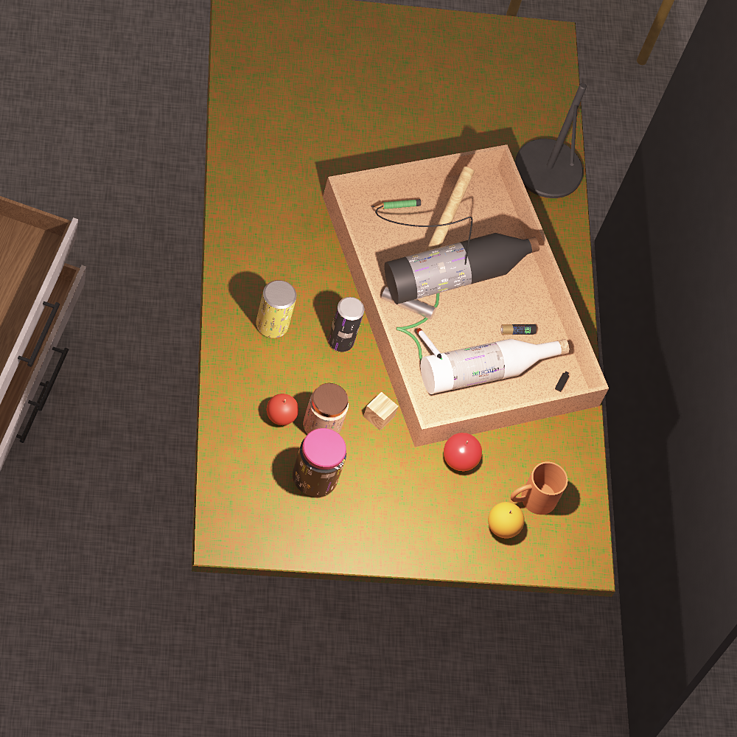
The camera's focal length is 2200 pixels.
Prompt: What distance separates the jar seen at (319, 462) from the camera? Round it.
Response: 4.1 m

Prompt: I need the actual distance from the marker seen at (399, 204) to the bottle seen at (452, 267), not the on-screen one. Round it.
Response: 0.3 m

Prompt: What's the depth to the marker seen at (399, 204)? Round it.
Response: 4.6 m

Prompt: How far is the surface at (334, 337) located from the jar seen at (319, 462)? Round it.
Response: 0.3 m

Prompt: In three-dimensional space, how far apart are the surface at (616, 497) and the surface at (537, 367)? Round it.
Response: 1.0 m

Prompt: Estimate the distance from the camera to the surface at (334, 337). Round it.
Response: 4.4 m

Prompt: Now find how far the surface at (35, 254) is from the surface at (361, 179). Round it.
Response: 0.9 m

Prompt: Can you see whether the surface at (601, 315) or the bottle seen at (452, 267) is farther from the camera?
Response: the surface at (601, 315)

